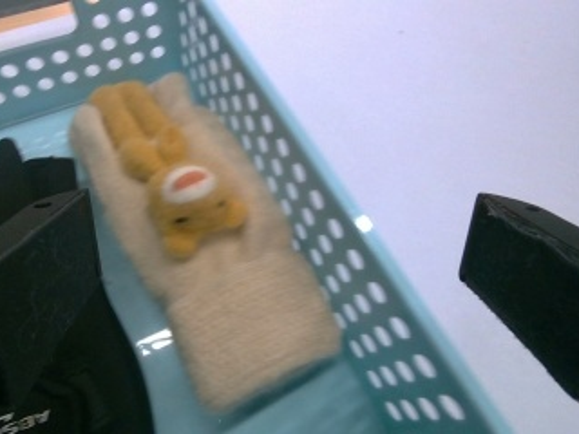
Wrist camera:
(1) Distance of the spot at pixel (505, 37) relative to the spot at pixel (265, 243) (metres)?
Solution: 0.315 metres
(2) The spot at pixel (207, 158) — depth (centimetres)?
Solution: 19.1 centimetres
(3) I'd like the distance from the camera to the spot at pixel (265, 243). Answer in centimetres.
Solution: 18.3 centimetres
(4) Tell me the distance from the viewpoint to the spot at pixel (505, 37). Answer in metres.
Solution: 0.359 metres
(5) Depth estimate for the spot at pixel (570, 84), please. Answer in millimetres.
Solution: 339 millimetres
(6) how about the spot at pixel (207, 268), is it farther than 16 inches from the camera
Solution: no
